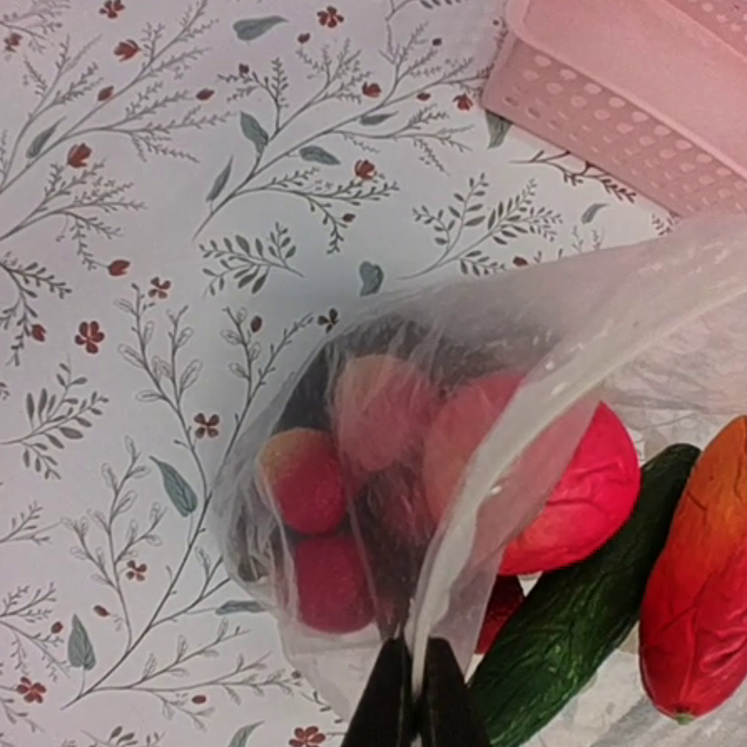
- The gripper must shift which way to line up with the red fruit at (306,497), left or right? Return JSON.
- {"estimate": "left"}
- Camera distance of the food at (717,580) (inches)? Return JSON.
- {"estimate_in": 5.8}
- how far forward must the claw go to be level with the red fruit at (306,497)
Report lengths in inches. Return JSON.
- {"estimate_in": 3.7}
